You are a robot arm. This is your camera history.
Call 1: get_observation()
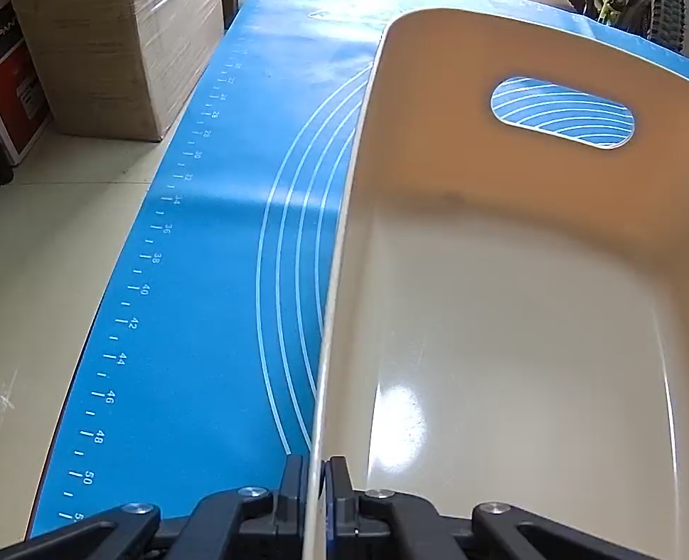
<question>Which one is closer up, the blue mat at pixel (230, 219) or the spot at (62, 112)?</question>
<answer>The blue mat at pixel (230, 219)</answer>
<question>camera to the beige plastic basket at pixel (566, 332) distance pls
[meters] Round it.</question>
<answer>0.25 m</answer>
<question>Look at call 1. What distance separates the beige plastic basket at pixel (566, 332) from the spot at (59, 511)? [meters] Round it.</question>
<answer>0.25 m</answer>
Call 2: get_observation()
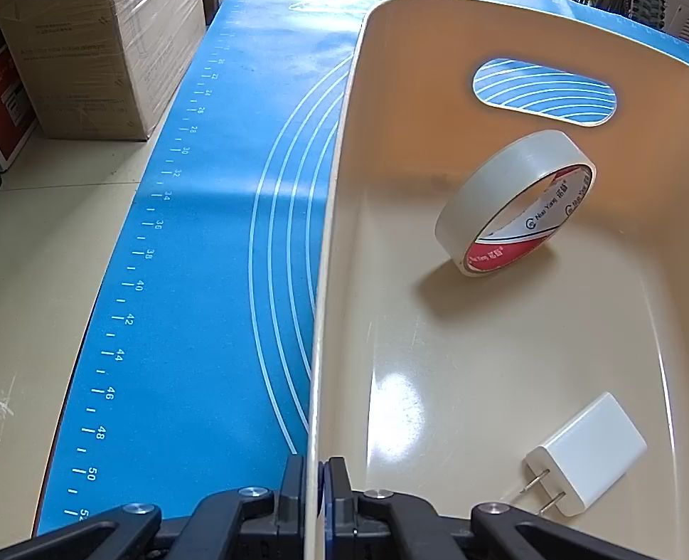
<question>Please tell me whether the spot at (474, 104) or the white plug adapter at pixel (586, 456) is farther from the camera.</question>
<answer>The spot at (474, 104)</answer>
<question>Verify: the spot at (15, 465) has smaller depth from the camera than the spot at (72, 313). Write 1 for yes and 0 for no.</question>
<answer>1</answer>
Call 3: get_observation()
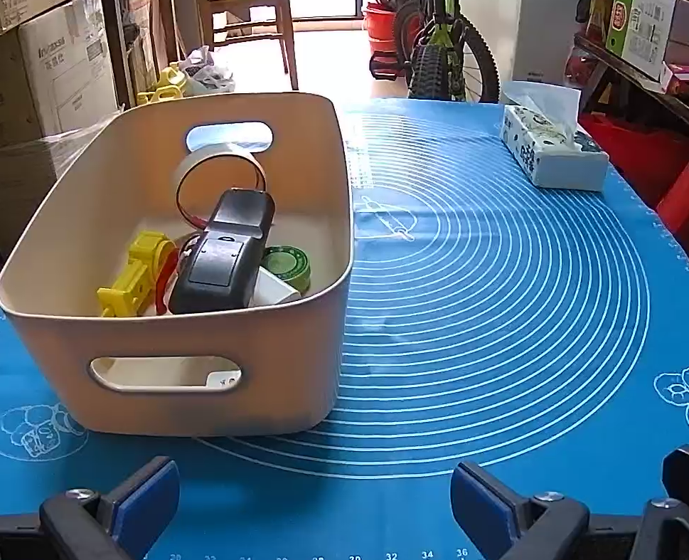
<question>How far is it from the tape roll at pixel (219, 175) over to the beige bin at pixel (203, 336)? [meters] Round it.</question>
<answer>0.29 m</answer>
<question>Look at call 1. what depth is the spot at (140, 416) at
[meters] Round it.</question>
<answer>0.22 m</answer>
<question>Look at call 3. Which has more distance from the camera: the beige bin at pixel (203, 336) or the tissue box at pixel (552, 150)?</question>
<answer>The tissue box</answer>
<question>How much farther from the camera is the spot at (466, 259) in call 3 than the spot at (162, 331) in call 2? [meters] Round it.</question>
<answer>0.21 m</answer>
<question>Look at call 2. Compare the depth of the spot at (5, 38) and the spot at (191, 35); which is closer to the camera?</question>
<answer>The spot at (5, 38)</answer>
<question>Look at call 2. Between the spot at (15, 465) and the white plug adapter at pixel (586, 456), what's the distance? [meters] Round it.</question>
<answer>0.70 m</answer>
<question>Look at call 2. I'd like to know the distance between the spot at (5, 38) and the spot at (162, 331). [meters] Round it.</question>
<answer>0.83 m</answer>
